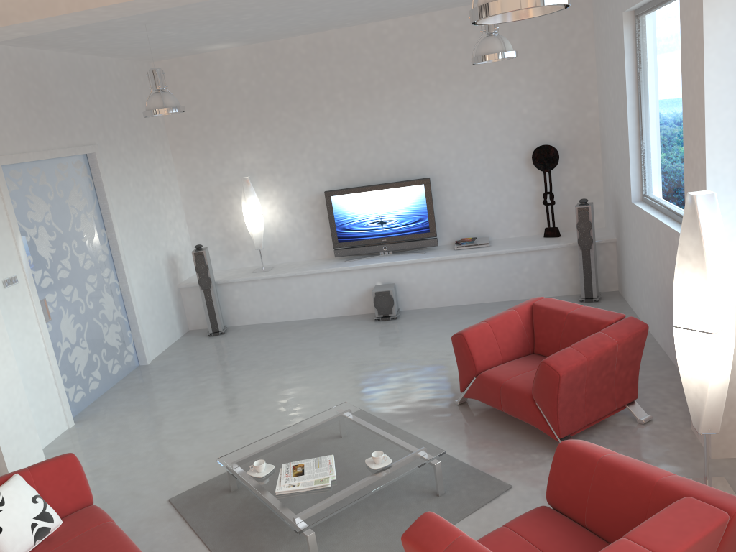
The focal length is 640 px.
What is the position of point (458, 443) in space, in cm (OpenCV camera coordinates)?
(67, 123, 471)

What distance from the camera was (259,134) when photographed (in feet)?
27.4

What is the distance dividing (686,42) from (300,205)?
18.2ft

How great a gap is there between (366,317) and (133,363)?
280 cm

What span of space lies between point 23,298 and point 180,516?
261 cm

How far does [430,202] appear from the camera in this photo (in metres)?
7.98

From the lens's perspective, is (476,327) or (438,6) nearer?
(476,327)

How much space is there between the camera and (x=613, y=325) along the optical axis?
4559mm

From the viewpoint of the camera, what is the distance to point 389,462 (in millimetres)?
3998

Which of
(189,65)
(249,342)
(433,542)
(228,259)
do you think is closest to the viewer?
(433,542)

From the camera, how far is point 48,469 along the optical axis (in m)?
3.83

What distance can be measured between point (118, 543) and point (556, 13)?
697 cm

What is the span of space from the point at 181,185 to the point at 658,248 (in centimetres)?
606

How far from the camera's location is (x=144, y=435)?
222 inches

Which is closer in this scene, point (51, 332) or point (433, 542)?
point (433, 542)

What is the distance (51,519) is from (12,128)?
144 inches

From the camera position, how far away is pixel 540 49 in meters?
7.54

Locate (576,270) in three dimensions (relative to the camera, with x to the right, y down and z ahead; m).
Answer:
(2.47, -0.06, 7.56)

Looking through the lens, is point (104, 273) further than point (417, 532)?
Yes

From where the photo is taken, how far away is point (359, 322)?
7834 millimetres

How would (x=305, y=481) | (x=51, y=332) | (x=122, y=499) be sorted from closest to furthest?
1. (x=305, y=481)
2. (x=122, y=499)
3. (x=51, y=332)

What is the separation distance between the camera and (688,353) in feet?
11.5

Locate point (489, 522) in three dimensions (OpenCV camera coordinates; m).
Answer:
(0.72, 1.46, 3.78)
